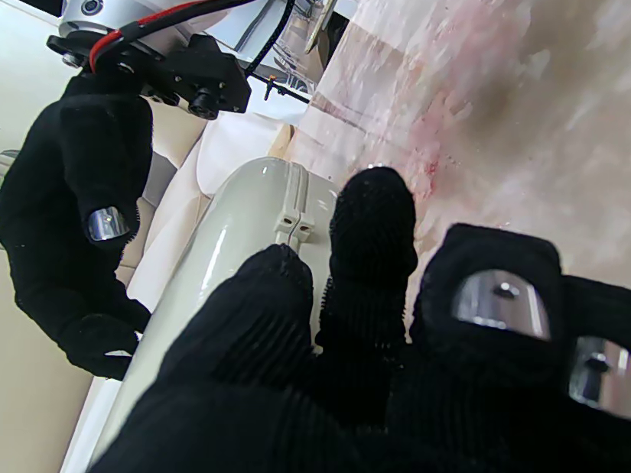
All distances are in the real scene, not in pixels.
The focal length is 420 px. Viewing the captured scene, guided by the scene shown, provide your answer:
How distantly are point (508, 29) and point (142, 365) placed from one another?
247 mm

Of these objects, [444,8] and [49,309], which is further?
[444,8]

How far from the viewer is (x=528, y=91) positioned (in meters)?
0.188

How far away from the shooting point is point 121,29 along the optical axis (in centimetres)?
21.8

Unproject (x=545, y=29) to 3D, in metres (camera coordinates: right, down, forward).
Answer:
(0.109, -0.098, 0.194)

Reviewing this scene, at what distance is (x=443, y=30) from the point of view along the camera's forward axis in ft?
0.998

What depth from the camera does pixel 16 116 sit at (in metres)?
0.793

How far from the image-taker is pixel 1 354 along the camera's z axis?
48.3cm

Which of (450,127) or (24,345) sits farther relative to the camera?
(24,345)

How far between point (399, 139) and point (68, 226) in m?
0.220

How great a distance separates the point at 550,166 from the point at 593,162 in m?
0.018

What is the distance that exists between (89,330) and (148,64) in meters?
0.144

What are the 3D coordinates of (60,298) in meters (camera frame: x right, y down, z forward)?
(-0.122, 0.029, 0.199)

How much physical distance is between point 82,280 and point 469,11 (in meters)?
0.288

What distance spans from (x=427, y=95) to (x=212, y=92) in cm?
14.6

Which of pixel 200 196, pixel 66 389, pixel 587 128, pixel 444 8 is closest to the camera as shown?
pixel 587 128

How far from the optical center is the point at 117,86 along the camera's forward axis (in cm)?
23.0

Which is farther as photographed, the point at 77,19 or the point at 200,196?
the point at 200,196

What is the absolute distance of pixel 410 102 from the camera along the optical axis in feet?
1.030

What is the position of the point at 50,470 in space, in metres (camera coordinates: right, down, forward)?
(-0.279, 0.245, 0.441)

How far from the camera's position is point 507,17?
0.228 metres

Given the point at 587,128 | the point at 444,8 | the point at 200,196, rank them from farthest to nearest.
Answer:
the point at 200,196, the point at 444,8, the point at 587,128

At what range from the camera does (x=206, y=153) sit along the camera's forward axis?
3.005 feet
